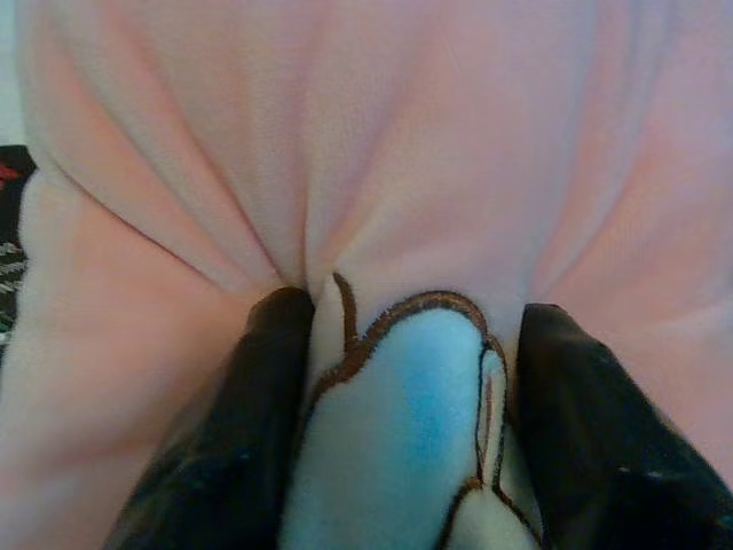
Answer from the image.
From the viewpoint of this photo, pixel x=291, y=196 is 8 cm away.
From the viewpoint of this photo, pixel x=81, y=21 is 8 cm away.
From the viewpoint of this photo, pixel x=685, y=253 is 10 cm away.
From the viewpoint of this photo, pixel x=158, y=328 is 10 cm away.
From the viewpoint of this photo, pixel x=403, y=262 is 7 cm away.
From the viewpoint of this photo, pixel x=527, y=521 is 7 cm away.
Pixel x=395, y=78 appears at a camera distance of 7 cm.
